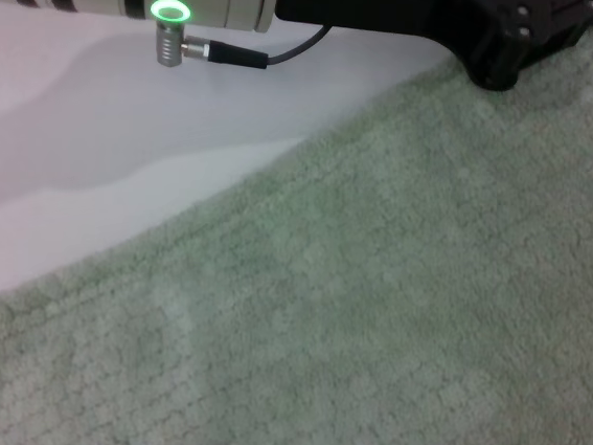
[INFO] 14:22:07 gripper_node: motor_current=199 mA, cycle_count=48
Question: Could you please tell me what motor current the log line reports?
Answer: The log line reports a motor current of 199 mA.

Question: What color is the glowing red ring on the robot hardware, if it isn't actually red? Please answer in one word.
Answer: Green

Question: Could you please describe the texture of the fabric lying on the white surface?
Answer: The fabric looks soft and fuzzy, with a grid-like pattern of small textured blocks.

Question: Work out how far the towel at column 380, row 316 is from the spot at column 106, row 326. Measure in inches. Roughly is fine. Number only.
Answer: 4

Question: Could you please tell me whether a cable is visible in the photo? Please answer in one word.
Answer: Yes

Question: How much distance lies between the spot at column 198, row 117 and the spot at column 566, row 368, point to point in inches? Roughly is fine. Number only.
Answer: 8

